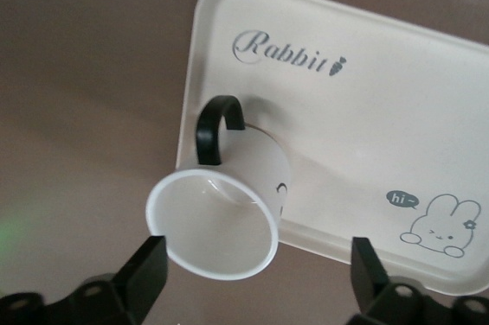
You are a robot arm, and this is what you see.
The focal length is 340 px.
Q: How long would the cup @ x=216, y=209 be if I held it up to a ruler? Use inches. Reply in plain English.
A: Around 4.8 in, longest side.
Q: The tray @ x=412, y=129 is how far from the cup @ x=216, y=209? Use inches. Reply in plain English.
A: roughly 7.1 in
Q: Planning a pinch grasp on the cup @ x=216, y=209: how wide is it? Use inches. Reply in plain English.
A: I'd say 3.0 in.
